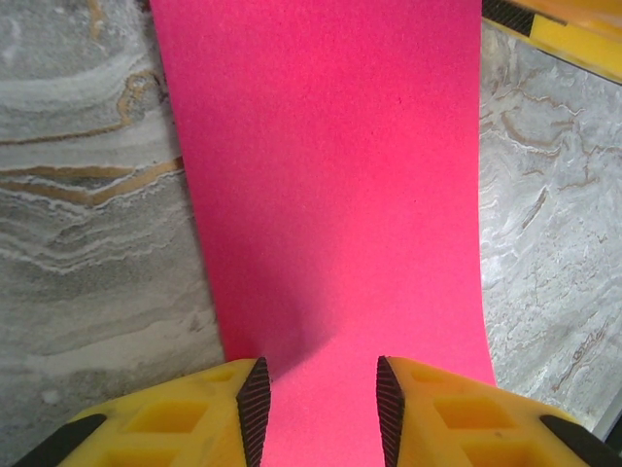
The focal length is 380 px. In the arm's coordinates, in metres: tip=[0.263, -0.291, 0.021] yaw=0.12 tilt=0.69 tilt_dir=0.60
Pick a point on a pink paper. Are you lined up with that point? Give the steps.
Pink paper: at (327, 112)
Going straight down, the gripper lands at: (298, 362)
Error right in the picture ≈ 0.008 m
Error up in the picture ≈ 0.064 m
Picture right, in the arm's axes = (cos(yaw), sin(yaw)) = (cos(0.12), sin(0.12)) = (0.993, 0.120)
Picture up, in the arm's axes = (-sin(yaw), cos(yaw)) = (-0.120, 0.993)
Move = error right * picture right + error up * picture up = 0.008 * (0.993, 0.120) + 0.064 * (-0.120, 0.993) = (0.000, 0.065) m
Goal = tip + move = (0.263, -0.291) + (0.000, 0.065) = (0.263, -0.226) m
Length of the move = sqrt(0.000^2 + 0.065^2) = 0.065 m
Lined up (within 0.02 m)? 0.065 >= 0.02, so no
